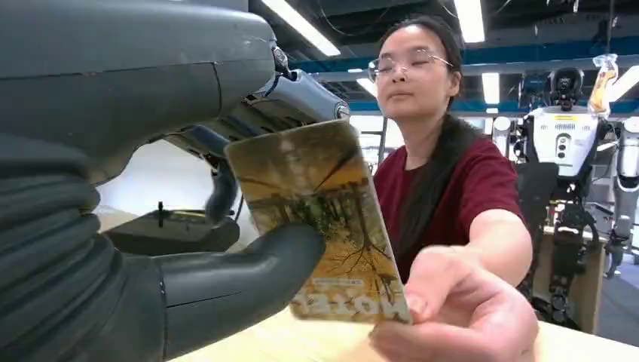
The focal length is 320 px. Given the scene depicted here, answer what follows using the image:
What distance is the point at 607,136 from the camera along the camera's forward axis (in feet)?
5.414

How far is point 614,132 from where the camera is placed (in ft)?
5.318

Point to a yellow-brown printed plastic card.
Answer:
(324,226)

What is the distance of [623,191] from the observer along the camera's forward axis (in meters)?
1.568
